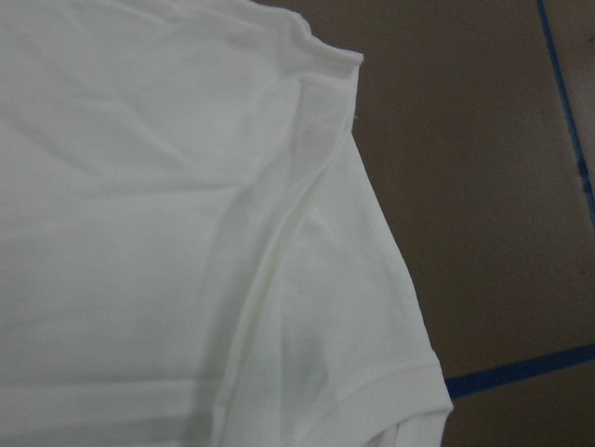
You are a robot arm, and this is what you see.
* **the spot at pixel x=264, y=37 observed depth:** 21.6 cm
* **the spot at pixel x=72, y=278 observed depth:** 14.8 cm
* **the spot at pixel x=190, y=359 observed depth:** 16.1 cm
